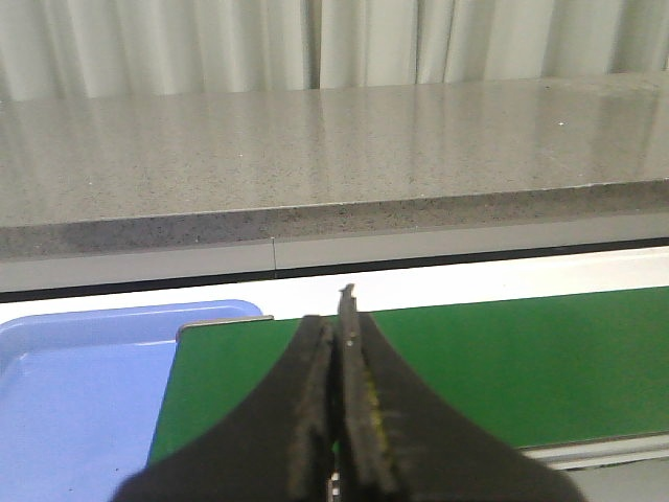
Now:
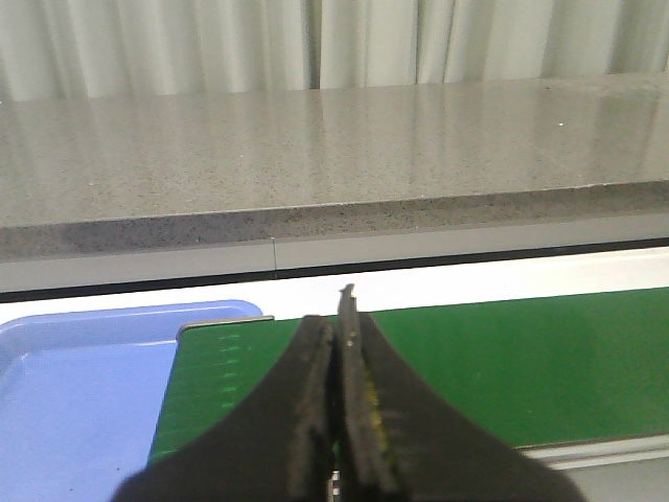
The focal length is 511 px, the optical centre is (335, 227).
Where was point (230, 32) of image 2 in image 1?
[230, 32]
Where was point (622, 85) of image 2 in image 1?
[622, 84]
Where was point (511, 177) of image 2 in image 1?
[511, 176]
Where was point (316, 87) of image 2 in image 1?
[316, 86]
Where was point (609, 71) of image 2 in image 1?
[610, 71]
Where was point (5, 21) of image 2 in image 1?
[5, 21]
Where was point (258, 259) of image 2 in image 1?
[258, 259]
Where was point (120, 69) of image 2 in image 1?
[120, 69]
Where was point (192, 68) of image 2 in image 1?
[192, 68]
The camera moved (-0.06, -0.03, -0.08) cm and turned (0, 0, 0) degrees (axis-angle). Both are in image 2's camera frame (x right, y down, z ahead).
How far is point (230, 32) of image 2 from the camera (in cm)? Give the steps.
Match in image 1: (230, 32)
Lens distortion: small
Without the rotation = (230, 32) rotated by (0, 0, 0) degrees = (230, 32)
Shift in x = 230 - 230 = 0 px, too small to triangulate
Estimated depth ≈ 112.6 cm
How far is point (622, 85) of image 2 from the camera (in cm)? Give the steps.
Match in image 1: (622, 84)
Lens distortion: small
Without the rotation = (622, 84) rotated by (0, 0, 0) degrees = (622, 84)
Shift in y = 84 - 85 = -1 px, too small to triangulate
Estimated depth ≈ 111.7 cm
